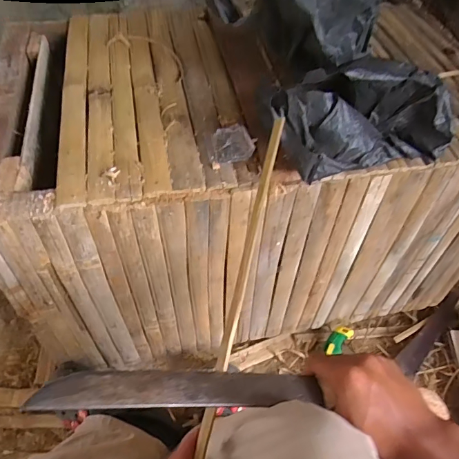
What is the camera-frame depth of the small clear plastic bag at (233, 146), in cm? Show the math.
Edge pixels: (211, 144), (255, 144)
True size across the line of sight: about 5.4 cm
Size in the image = 255 - 211 = 44 px
Focal length: about 420 px
Distance = focal length * true size / size in the image = 420 * 5.4 / 44 = 51.5 cm
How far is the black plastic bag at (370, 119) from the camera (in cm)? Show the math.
Edge pixels: (265, 115), (444, 85)
True size across the line of sight: about 20.6 cm
Size in the image = sqrt((444 - 265)^2 + (115 - 85)^2) = 181 px
Distance = focal length * true size / size in the image = 420 * 20.6 / 181 = 47.8 cm
